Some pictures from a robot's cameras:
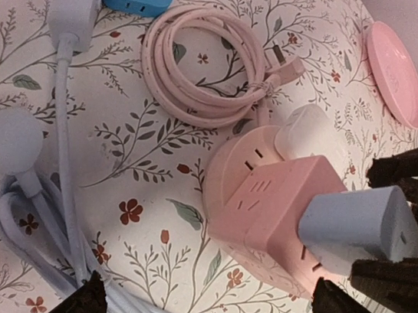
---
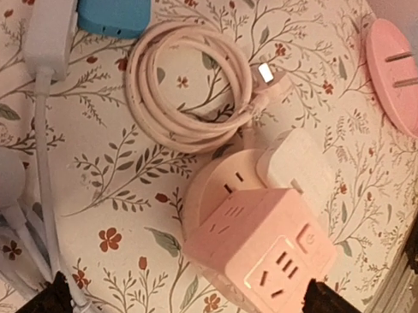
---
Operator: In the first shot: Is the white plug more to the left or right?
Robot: left
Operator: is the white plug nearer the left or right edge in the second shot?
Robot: right
